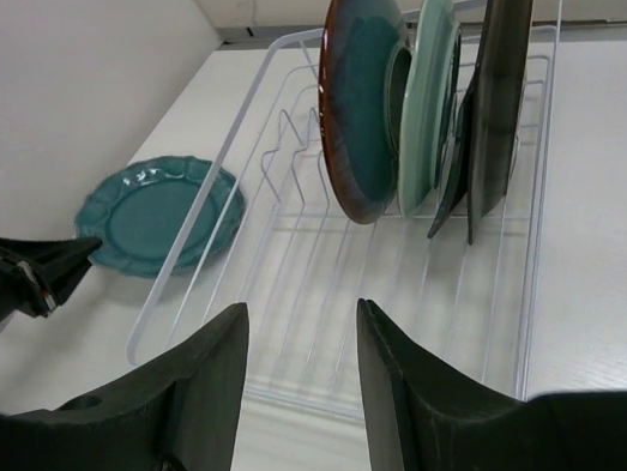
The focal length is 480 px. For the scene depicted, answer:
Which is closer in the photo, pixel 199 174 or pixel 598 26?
pixel 598 26

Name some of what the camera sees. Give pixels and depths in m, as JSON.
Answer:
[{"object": "square black plate", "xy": [498, 79], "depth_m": 0.277}, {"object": "square dark teal plate", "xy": [452, 187], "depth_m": 0.332}, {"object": "round grey-teal plate", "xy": [362, 91], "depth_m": 0.349}, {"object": "pale green plate", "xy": [427, 96], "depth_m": 0.329}]

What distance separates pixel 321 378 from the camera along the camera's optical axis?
0.426 meters

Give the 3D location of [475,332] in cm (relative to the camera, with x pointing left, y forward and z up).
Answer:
(-13.6, 39.3, -8.1)

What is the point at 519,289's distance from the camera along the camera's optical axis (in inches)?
15.68

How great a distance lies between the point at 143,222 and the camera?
642 millimetres

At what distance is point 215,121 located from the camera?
0.732m

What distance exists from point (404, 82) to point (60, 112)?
546 mm

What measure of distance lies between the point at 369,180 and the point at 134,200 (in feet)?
1.321

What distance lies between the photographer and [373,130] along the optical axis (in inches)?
14.36

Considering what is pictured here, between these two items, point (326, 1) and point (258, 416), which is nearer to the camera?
point (258, 416)

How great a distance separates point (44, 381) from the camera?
1.859 feet

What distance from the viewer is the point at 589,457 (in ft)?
0.098

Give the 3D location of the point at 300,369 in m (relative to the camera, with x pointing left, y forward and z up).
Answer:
(0.012, 0.439, -0.125)

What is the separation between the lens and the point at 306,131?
0.631m

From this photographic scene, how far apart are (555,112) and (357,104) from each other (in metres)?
0.260

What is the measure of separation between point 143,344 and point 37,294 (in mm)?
122

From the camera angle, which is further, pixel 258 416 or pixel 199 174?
pixel 199 174
